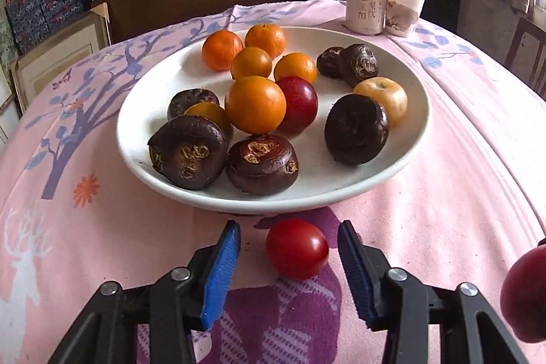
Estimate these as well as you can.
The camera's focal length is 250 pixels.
**Splitting the picture with one vertical line so the paper cup and the small red tomato at x=296, y=247 land on different sides, which side gets the small red tomato at x=296, y=247: right or left?**
left

**Suppose the picture is shown in a mirror. Does the paper cup then appear on the left?**
yes

**Suppose a sound pulse were emitted from the camera. Which would it hit later, the paper cup or the small red tomato at x=296, y=247?**
the paper cup

